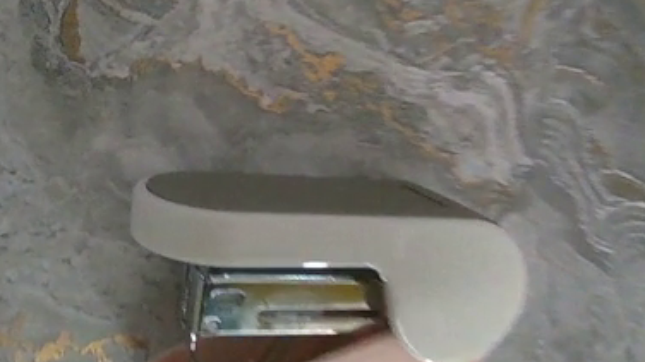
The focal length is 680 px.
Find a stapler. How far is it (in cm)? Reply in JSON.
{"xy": [343, 301], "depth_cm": 11.0}
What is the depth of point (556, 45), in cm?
13.9
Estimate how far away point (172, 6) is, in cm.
11.4
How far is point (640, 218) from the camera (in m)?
0.156
